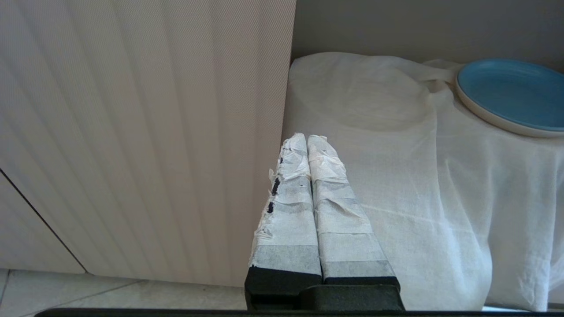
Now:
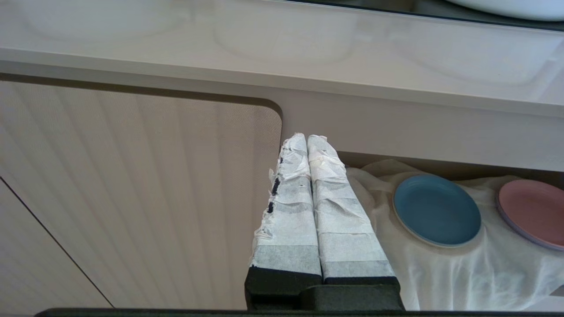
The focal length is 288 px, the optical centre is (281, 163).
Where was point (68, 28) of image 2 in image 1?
out of view
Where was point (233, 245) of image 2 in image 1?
[228, 101]
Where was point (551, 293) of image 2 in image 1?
out of view
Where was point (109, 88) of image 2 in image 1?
out of view
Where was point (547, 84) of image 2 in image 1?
out of view
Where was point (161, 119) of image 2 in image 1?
out of view
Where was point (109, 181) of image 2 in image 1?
out of view
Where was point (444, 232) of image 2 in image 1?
[540, 117]
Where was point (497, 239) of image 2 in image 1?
out of view
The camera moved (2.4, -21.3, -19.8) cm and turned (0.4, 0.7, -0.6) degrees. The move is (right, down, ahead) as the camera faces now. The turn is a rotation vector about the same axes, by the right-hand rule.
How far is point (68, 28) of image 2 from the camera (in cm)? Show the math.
Same point in image 1: out of view, so can't triangulate
Estimated depth ≈ 32.6 cm
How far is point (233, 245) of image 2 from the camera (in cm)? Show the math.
Same point in image 1: (228, 101)
Lens distortion: small
With the camera's turn undone = (228, 101) rotated by (-0.4, -0.7, 0.6) degrees = (225, 102)
Disparity in y = 102 − 245 = -143 px
Pixels from centre = 102 − 163 = -61 px
Depth = (focal length × move down − pixels from centre × move ahead) ÷ disparity = (288 × (-21.3) − (-61) × (-19.8)) ÷ (-143) = (-6134.4 − 1207.8) ÷ (-143) = -7342.2 ÷ (-143) = 51.3 cm
